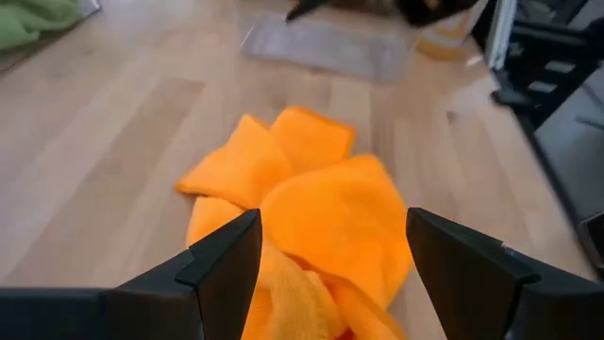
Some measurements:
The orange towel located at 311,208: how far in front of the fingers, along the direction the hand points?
0.076 metres
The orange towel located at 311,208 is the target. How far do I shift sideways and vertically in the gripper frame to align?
left by 0.006 metres, then down by 0.030 metres
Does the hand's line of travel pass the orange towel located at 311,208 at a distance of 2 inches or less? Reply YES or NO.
YES
